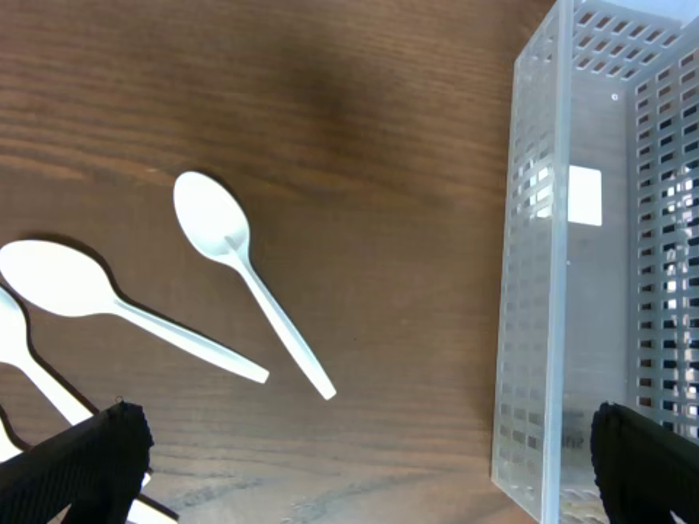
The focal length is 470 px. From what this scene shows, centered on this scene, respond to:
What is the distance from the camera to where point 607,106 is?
37.8cm

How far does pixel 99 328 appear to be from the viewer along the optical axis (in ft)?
0.956

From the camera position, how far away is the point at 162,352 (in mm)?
295

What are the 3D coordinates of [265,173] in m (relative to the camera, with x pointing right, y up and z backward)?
(-0.057, 0.060, -0.324)

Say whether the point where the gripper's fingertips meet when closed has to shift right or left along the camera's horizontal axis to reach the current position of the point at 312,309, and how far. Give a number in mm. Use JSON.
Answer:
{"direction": "left", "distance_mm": 26}

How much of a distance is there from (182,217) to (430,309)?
6.90 inches

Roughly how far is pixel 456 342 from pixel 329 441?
107 mm

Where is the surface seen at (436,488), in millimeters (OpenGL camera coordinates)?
(57, -149, -307)

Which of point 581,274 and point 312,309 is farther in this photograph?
point 581,274

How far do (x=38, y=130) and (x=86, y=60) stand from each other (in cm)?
5.7

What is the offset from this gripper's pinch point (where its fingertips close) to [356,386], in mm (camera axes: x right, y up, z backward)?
(2, -48, -215)

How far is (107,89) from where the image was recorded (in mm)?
317

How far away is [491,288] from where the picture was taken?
13.27 inches

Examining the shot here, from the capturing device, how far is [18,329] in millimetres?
283

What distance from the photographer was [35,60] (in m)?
0.313

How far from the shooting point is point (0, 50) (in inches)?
12.21

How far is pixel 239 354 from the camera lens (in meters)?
0.301

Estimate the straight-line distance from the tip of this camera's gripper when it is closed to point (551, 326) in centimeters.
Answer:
18.6

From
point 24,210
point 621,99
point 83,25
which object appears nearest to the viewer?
point 24,210

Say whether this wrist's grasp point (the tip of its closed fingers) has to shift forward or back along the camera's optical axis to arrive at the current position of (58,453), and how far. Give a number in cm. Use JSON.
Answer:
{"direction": "back", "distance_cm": 2.4}

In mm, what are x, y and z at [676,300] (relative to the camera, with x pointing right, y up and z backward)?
(222, -26, -311)

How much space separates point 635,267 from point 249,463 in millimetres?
308

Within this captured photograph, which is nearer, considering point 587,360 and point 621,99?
point 587,360

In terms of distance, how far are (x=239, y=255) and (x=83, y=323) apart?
101 mm

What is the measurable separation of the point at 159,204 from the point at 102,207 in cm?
3.4

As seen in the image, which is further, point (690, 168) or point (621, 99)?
point (621, 99)

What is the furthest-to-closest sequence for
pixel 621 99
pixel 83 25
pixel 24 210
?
pixel 621 99 > pixel 83 25 > pixel 24 210
